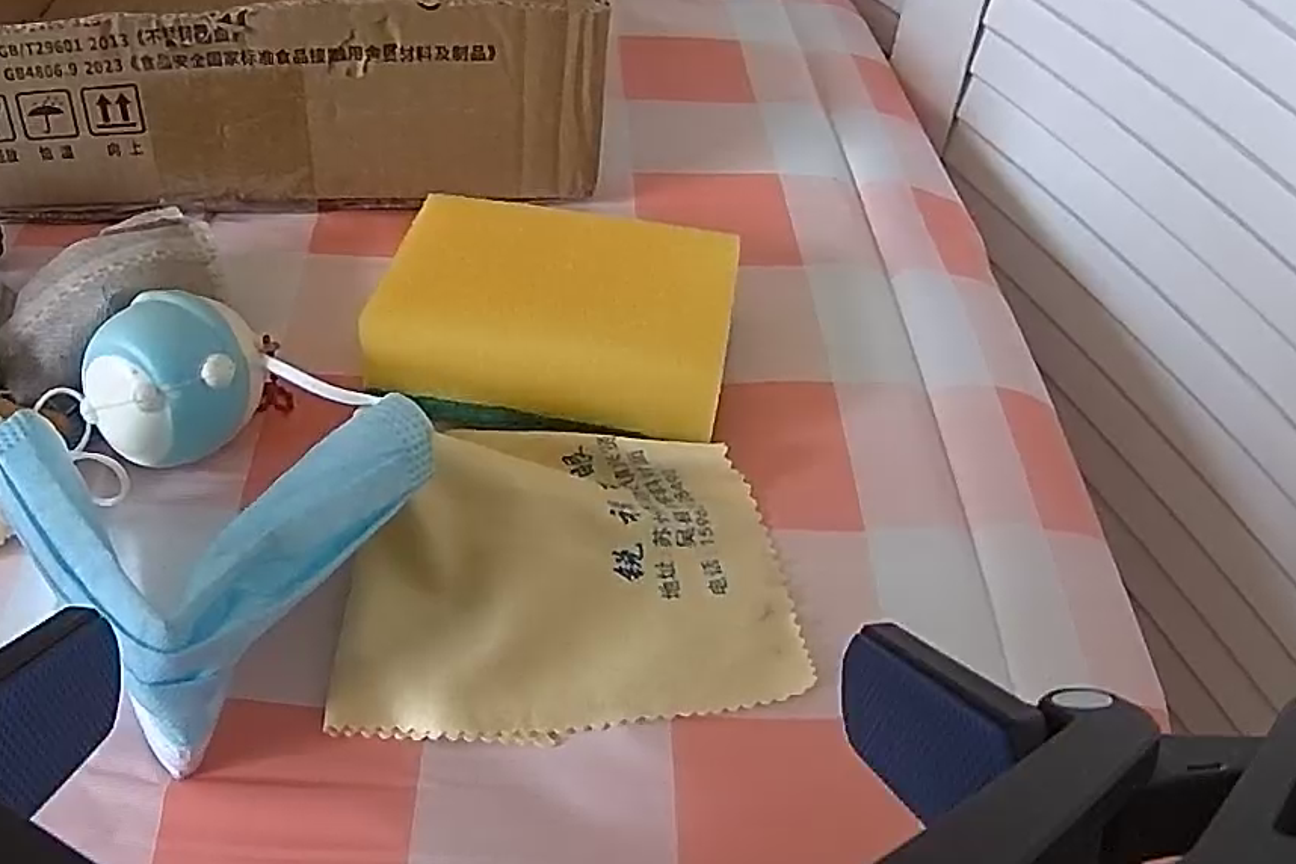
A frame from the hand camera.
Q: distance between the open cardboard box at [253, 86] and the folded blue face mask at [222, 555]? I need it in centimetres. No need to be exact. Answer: 19 cm
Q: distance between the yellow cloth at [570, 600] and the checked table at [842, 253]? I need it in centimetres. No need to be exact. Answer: 18 cm
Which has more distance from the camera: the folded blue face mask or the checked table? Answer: the checked table
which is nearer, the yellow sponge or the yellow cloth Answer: the yellow cloth
